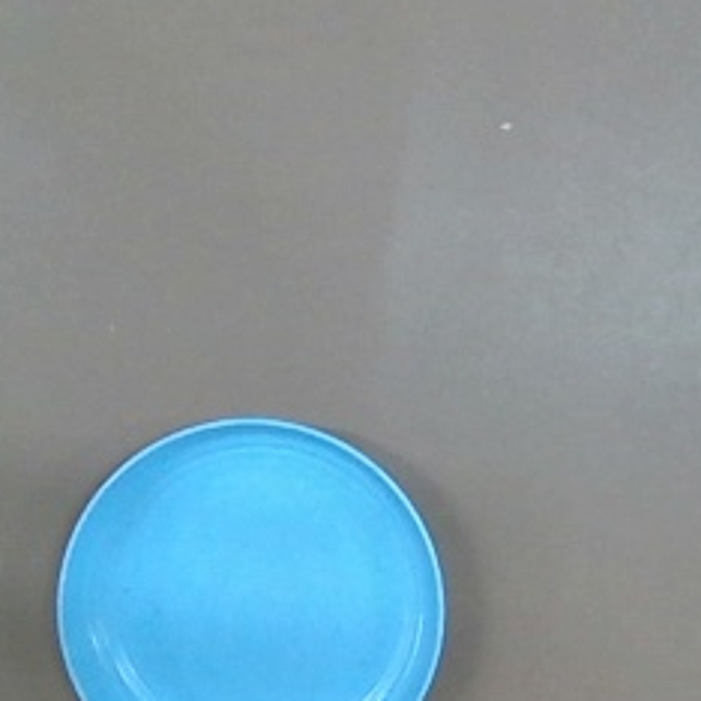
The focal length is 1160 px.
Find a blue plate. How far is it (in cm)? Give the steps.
Location: (250, 576)
Opposite edges: (58, 609), (441, 609)
Size in the image = 441 - 58 = 383 px
True size ~ 19.7 cm
Distance = focal length * true size / size in the image = 1160 * 19.7 / 383 = 59.7 cm
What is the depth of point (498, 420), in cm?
61.2
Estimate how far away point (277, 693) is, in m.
0.608
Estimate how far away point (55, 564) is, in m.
0.610
